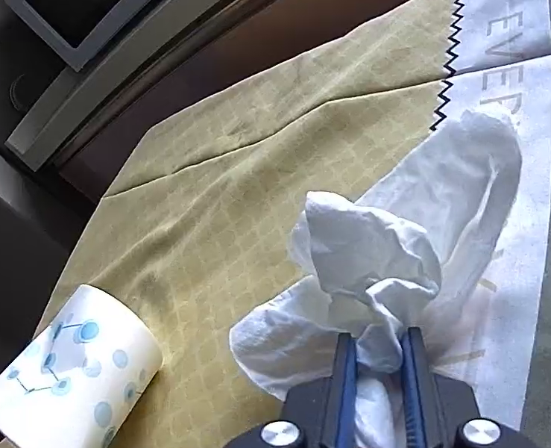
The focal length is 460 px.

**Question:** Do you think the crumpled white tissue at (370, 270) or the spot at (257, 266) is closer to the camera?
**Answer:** The crumpled white tissue at (370, 270)

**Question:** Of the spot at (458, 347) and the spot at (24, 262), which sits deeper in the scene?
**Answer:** The spot at (24, 262)

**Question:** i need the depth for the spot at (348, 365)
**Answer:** ~10.5 centimetres

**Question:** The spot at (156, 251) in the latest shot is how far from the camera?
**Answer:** ~27.9 centimetres

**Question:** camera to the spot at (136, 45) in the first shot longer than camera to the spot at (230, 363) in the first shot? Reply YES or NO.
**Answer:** YES

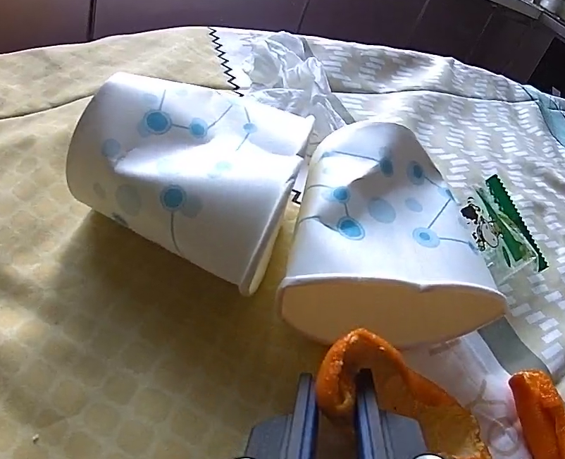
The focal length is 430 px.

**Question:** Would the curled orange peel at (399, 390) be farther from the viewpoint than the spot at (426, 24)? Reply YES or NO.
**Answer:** NO

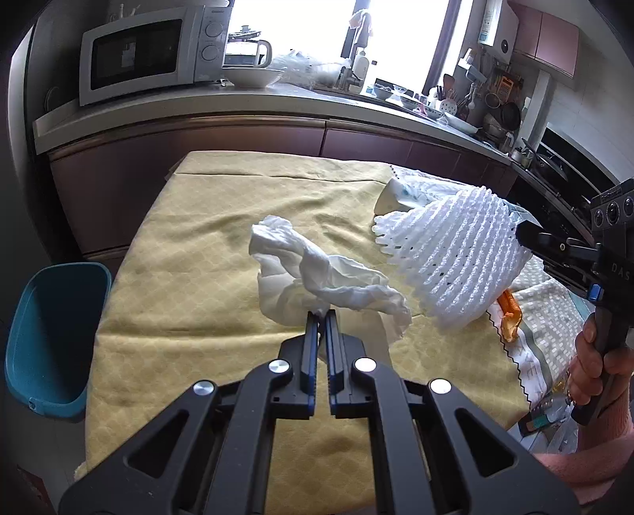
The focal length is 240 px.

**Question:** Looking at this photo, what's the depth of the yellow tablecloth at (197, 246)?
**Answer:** ~19.9 centimetres

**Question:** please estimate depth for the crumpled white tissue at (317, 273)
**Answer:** ~11.4 centimetres

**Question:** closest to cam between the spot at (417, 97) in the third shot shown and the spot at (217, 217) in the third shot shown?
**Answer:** The spot at (217, 217) in the third shot shown

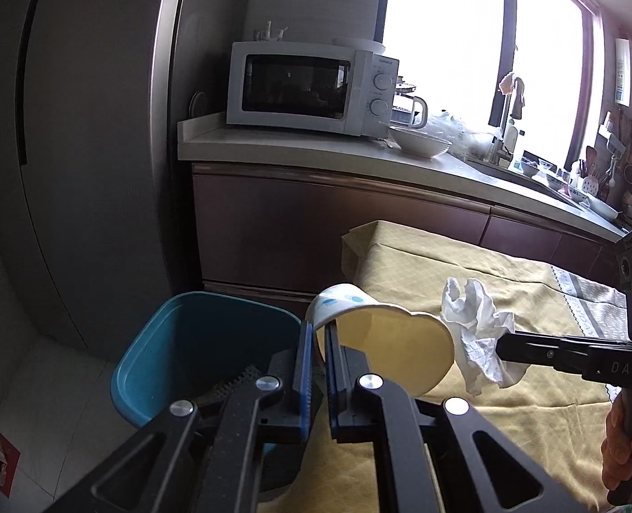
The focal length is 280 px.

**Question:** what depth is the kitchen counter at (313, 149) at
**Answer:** ~52.5 centimetres

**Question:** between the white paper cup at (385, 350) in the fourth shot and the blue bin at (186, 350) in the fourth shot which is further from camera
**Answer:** The blue bin

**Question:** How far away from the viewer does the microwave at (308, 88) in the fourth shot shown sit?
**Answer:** ~62.2 centimetres

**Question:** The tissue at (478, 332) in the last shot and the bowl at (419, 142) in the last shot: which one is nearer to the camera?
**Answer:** The tissue

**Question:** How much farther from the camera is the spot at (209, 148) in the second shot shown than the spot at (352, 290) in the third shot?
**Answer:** 3.0 centimetres

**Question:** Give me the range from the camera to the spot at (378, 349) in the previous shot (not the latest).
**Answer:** ~12.1 centimetres

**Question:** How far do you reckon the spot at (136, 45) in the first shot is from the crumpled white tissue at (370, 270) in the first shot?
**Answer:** ~53.3 centimetres

